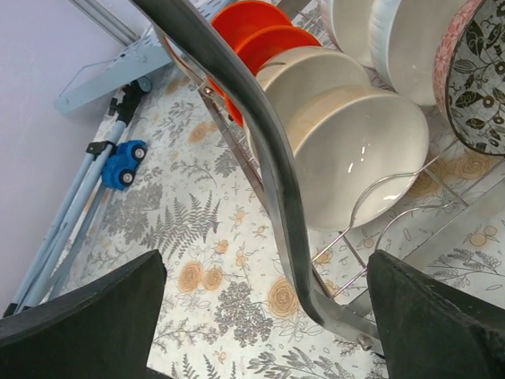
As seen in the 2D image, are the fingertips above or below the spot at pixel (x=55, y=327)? above
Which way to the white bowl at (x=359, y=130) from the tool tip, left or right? right
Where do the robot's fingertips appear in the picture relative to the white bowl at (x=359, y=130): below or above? below
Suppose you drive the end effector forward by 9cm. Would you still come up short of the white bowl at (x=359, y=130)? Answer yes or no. yes
